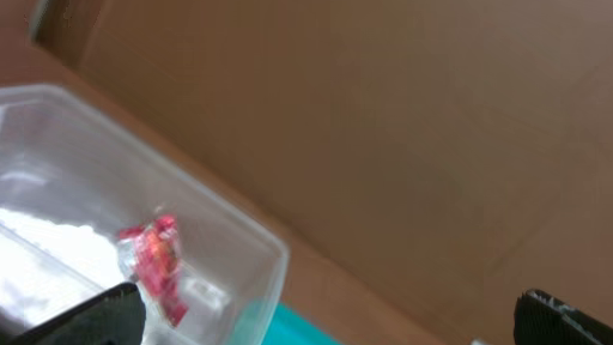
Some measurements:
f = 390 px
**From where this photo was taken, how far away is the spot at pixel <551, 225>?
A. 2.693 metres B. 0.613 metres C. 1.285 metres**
B. 0.613 metres

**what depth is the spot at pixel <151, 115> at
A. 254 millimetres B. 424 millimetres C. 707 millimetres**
C. 707 millimetres

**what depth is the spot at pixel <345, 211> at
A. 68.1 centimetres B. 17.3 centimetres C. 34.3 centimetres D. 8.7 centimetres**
A. 68.1 centimetres

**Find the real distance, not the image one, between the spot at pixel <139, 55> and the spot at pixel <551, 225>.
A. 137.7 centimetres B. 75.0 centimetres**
B. 75.0 centimetres

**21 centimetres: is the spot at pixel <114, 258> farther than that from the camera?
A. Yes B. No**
A. Yes

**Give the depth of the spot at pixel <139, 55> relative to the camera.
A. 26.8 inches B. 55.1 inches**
A. 26.8 inches

